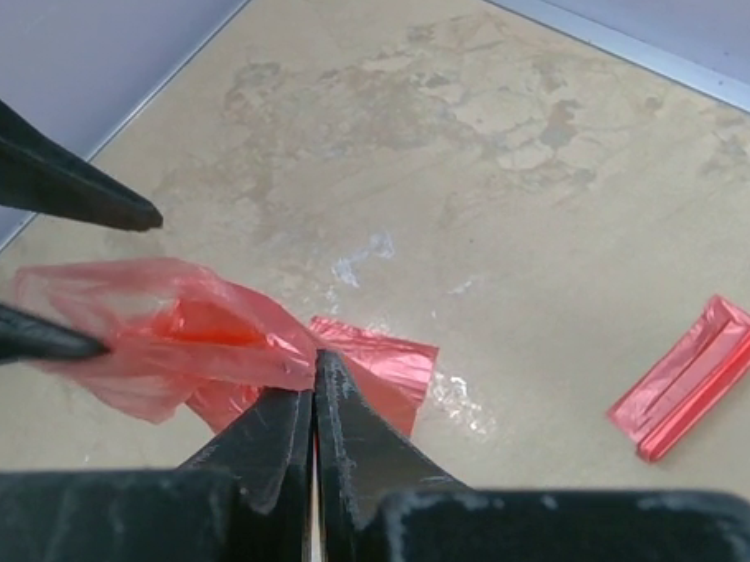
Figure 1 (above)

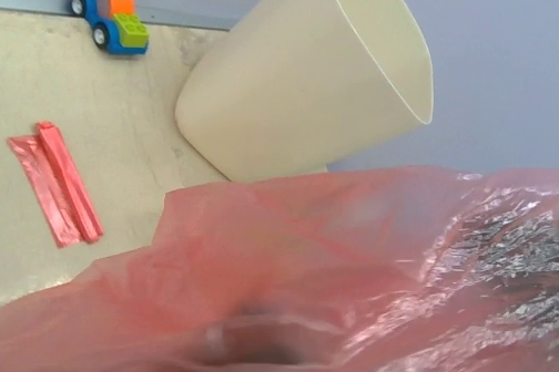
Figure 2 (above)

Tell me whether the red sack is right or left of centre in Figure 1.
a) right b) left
b)

